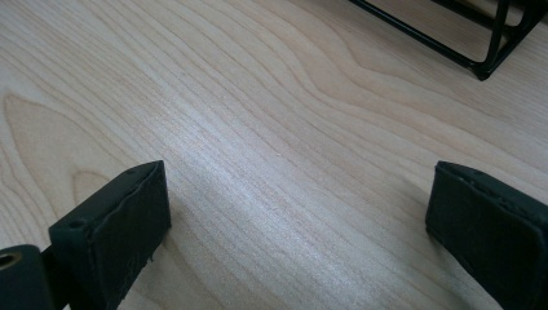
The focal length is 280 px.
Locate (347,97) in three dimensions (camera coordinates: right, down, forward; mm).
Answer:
(32, -25, 123)

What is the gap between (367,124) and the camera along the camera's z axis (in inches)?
4.58

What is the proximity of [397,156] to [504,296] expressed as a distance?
0.06m

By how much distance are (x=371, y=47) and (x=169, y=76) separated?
97 mm

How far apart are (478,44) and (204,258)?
15.8 centimetres

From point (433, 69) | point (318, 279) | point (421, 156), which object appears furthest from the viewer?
point (433, 69)

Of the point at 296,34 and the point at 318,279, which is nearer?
the point at 318,279

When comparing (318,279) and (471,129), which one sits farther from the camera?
(471,129)

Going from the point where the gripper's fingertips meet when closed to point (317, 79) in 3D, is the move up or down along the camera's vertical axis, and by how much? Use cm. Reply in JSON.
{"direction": "up", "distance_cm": 4.1}

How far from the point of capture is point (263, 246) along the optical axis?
0.09 metres

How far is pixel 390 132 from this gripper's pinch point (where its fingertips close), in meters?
0.04

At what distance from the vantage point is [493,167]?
4.23 inches

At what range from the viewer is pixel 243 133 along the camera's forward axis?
114mm

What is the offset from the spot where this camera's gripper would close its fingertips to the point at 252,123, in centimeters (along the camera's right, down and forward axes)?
(-1.7, -2.0, 0.4)

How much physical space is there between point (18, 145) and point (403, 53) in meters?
0.17

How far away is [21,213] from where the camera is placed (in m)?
0.10

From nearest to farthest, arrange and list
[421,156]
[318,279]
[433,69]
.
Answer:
[318,279] → [421,156] → [433,69]

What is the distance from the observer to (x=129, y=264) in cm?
6.5

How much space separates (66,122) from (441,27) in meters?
0.18

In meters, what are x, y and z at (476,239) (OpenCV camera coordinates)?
(0.050, 0.021, 0.068)

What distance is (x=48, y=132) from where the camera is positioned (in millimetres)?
114

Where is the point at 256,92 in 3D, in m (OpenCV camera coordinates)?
(-0.007, -0.028, 0.124)

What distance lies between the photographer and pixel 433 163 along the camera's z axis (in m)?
0.11

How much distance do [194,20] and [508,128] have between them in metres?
0.15

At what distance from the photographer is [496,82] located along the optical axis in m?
0.13

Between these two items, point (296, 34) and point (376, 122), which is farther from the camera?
point (296, 34)

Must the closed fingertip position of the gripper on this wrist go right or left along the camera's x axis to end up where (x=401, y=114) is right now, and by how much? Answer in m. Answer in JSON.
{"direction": "right", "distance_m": 0.045}
